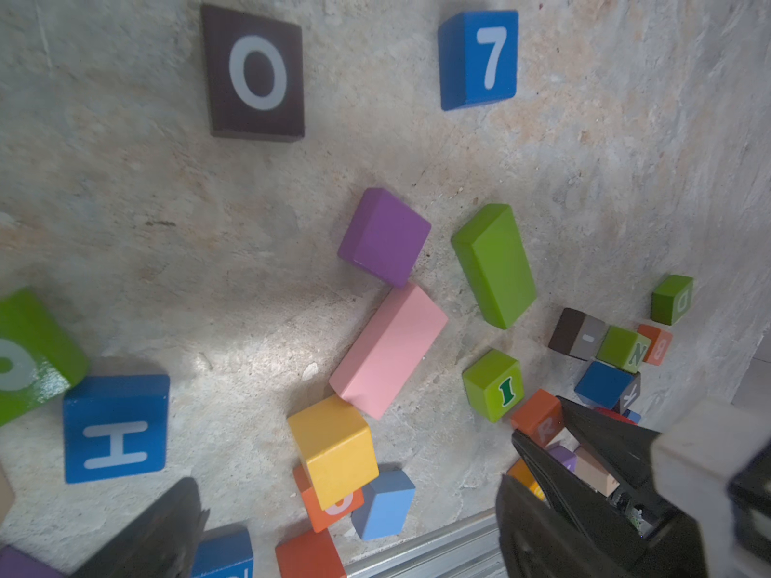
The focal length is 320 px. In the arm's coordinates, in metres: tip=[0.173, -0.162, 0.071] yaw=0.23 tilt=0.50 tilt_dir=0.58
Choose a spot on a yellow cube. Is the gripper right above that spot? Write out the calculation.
Yellow cube: at (334, 450)
Spot straight below the gripper: (289, 384)
Gap right in the picture ≈ 0.008 m
Gap up in the picture ≈ -0.016 m
Picture right, in the arm's axes = (cos(yaw), sin(yaw)) = (cos(0.23), sin(0.23)) = (0.974, 0.228)
Picture up, in the arm's axes = (-sin(yaw), cos(yaw)) = (-0.228, 0.974)
Move = gap right × picture right + gap up × picture up = 0.008 × (0.974, 0.228) + (-0.016) × (-0.228, 0.974) = (0.011, -0.014) m
Goal = tip + move = (0.173, -0.162) + (0.011, -0.014) = (0.184, -0.176) m
Distance to move = √(0.011² + (-0.014)²) = 0.018 m
Lined up (within 0.02 m)? 0.018 < 0.02, so yes
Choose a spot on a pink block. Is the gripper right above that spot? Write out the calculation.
Pink block: at (389, 349)
Spot straight below the gripper: (289, 384)
Gap right in the picture ≈ 0.043 m
Gap up in the picture ≈ 0.013 m
Picture right, in the arm's axes = (cos(yaw), sin(yaw)) = (cos(0.23), sin(0.23)) = (0.974, 0.228)
Picture up, in the arm's axes = (-sin(yaw), cos(yaw)) = (-0.228, 0.974)
Move = gap right × picture right + gap up × picture up = 0.043 × (0.974, 0.228) + 0.013 × (-0.228, 0.974) = (0.039, 0.022) m
Goal = tip + move = (0.173, -0.162) + (0.039, 0.022) = (0.212, -0.140) m
Distance to move = √(0.039² + 0.022²) = 0.045 m
Lined up (within 0.02 m)? 0.045 ≥ 0.02, so no
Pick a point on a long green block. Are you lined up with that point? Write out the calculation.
Long green block: at (495, 264)
Spot straight below the gripper: (289, 384)
Gap right in the picture ≈ 0.103 m
Gap up in the picture ≈ 0.045 m
Picture right, in the arm's axes = (cos(yaw), sin(yaw)) = (cos(0.23), sin(0.23)) = (0.974, 0.228)
Picture up, in the arm's axes = (-sin(yaw), cos(yaw)) = (-0.228, 0.974)
Move = gap right × picture right + gap up × picture up = 0.103 × (0.974, 0.228) + 0.045 × (-0.228, 0.974) = (0.090, 0.067) m
Goal = tip + move = (0.173, -0.162) + (0.090, 0.067) = (0.263, -0.095) m
Distance to move = √(0.090² + 0.067²) = 0.112 m
Lined up (within 0.02 m)? 0.112 ≥ 0.02, so no
